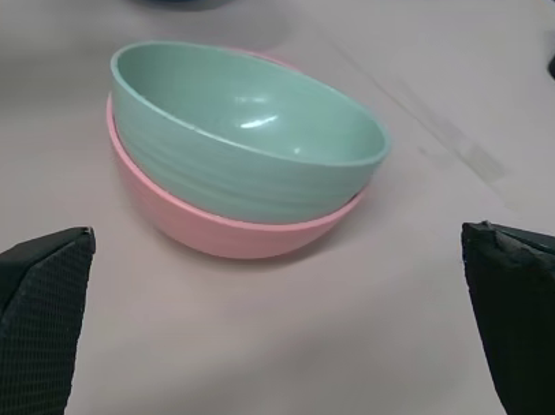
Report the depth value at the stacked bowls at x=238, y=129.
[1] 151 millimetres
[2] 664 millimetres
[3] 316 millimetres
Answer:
[3] 316 millimetres
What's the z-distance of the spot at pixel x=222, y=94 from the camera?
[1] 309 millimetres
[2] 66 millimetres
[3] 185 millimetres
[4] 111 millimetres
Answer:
[1] 309 millimetres
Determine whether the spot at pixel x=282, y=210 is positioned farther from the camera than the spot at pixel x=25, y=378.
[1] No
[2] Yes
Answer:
[2] Yes
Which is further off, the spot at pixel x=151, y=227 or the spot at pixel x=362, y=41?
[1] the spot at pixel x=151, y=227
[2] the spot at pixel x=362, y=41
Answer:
[2] the spot at pixel x=362, y=41
